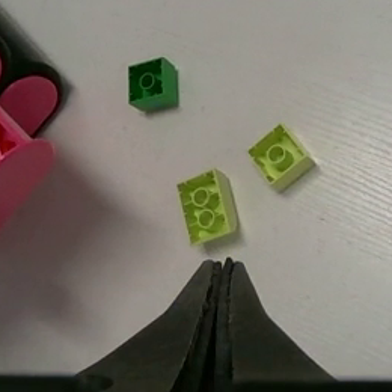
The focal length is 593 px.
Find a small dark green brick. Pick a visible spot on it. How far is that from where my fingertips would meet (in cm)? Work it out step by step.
Where the fingertips would meet: at (224, 275), depth ~ 14.9 cm
Small dark green brick: at (154, 85), depth ~ 44.7 cm
Ahead = object depth - fingertip depth = 44.7 - 14.9 = 29.8 cm
Right of the fingertips ~ -6.5 cm
Down from the fingertips ~ -11.1 cm
Straight-line distance = sqrt(ahead**2 + right**2 + down**2) = sqrt(29.8**2 + (-6.5)**2 + (-11.1)**2) = 32.5 cm
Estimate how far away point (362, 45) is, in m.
0.408
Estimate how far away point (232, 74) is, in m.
0.445
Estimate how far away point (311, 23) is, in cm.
42.7
